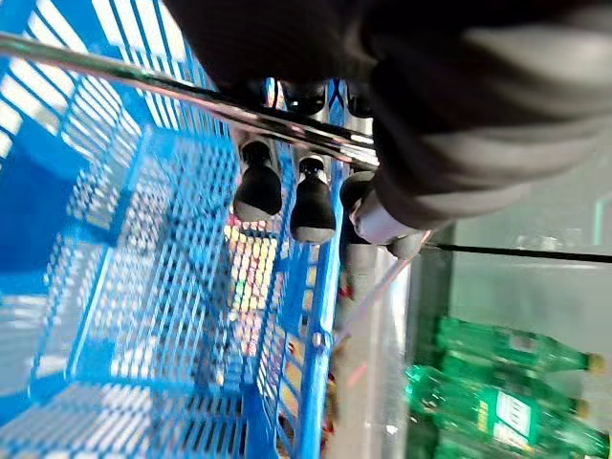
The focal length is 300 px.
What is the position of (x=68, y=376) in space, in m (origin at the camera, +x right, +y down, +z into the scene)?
(-0.264, 0.140, 0.323)

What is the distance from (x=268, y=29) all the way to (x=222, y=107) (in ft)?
0.132

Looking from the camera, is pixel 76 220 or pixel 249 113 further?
pixel 76 220

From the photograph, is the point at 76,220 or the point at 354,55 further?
the point at 76,220

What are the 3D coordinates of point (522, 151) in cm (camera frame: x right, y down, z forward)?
(3.8, -1.7, 5.5)

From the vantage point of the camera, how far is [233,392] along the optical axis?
14.36 inches

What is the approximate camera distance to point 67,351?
1.062 ft

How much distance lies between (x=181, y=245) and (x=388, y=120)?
1.216ft

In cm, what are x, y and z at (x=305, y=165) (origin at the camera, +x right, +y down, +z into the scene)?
(-0.4, -3.9, 14.5)

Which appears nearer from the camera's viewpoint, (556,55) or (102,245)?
(556,55)

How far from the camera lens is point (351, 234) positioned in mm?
130

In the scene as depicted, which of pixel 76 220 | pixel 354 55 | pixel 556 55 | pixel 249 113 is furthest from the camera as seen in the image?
pixel 76 220

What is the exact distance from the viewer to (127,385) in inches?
13.36

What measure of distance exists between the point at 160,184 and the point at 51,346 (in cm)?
21.3

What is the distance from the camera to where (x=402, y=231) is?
0.314 ft

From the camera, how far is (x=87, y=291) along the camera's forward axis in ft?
1.115

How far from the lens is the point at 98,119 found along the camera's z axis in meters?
0.317

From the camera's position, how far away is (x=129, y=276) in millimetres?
362

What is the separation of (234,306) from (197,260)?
2.99 inches

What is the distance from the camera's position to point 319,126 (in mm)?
106

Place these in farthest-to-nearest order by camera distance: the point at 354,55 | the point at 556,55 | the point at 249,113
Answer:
the point at 249,113, the point at 354,55, the point at 556,55

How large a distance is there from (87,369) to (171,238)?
0.558ft

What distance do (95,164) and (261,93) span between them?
0.324 metres
